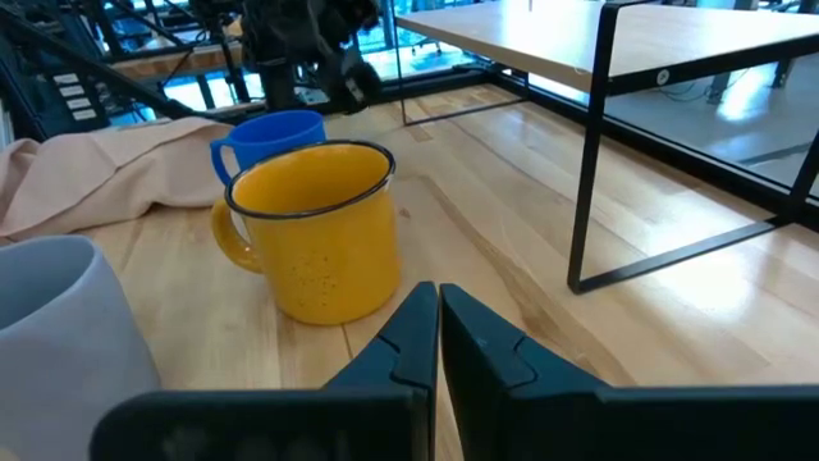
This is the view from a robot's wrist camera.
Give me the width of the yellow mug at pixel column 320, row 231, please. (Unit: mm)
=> Around 99 mm across.
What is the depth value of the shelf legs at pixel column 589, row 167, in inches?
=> It's roughly 9.7 in from the lens.
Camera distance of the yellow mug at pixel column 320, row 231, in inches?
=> I'd estimate 9.6 in.
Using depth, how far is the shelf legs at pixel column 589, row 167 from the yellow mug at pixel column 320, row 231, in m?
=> That's roughly 0.164 m.
